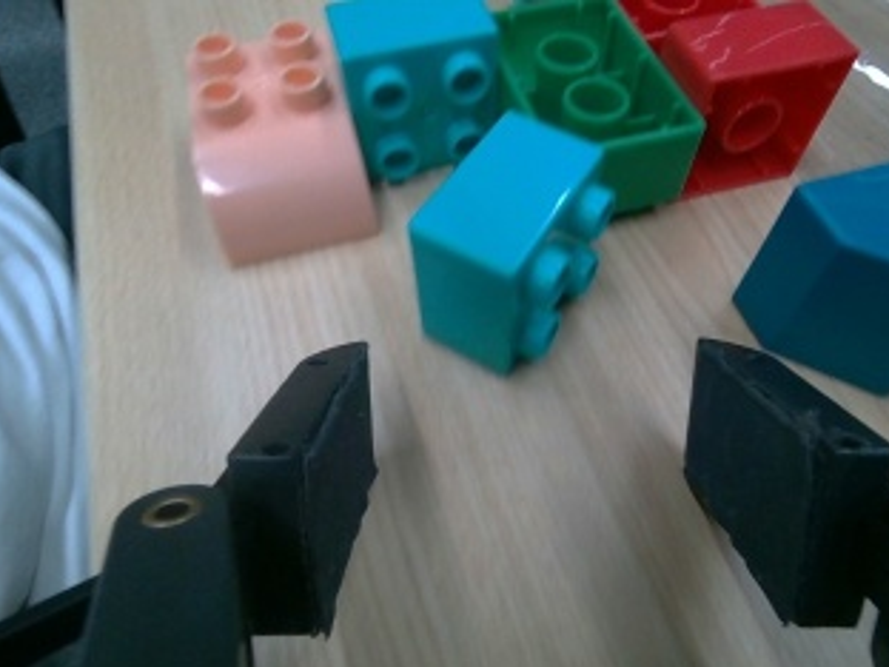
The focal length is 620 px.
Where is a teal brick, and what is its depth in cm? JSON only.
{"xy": [514, 257], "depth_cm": 9.1}
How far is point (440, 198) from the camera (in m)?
0.10
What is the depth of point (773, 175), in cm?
14.0
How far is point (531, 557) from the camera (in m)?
0.10
